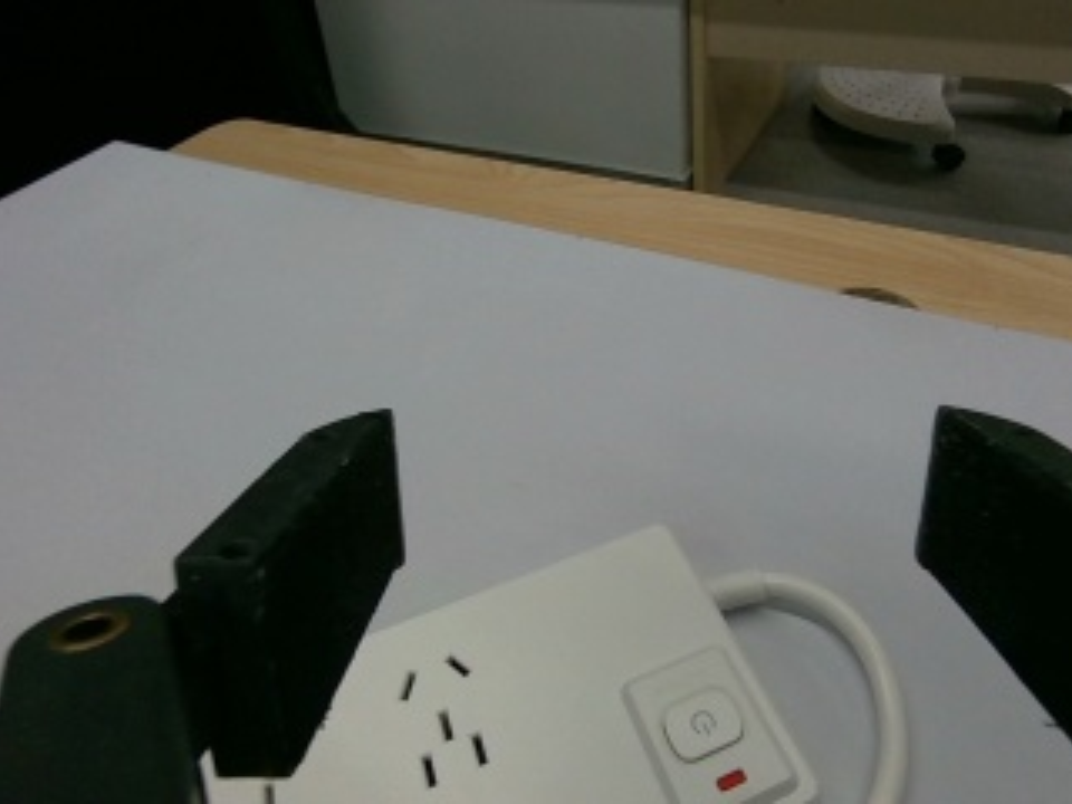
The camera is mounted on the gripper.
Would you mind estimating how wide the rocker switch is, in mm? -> 18 mm
